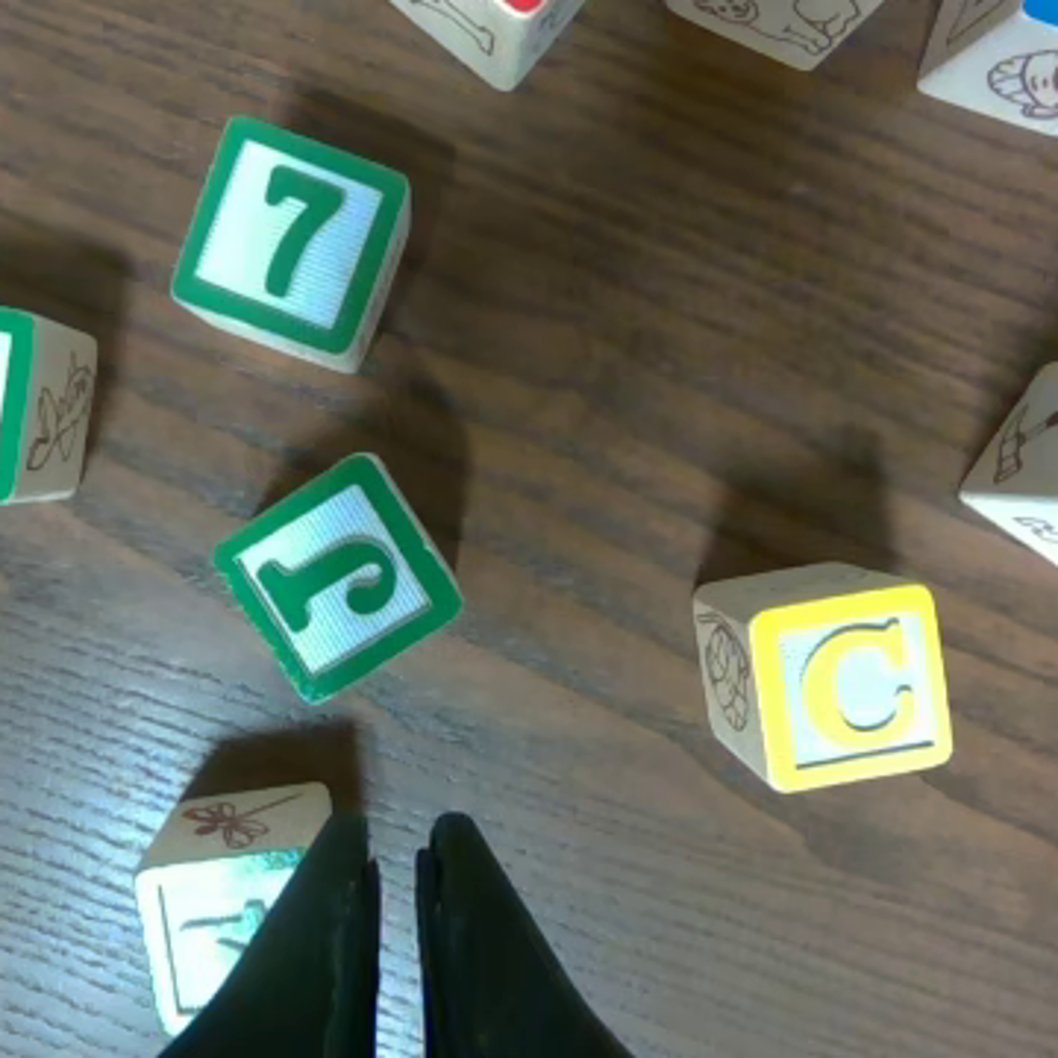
### A person stands in front of the camera, facing it. Which of their hands, left or right, is farther from the green-lettered cube near column 304, row 210?
[A] right [B] left
B

### Which way should the camera pan to bring the turtle drawing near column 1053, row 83 to the middle of the frame: left or right?
[A] left [B] right
B

### Switching this landscape shot to portrait by rotating it 90 degrees to the right, is the green-lettered cube near column 304, row 210 below or above the turtle drawing?
[A] below [B] above
B

### In a top-to-bottom list of what's in the photo, would the turtle drawing be placed after the green-lettered block near column 336, row 571?
[A] yes [B] no
B

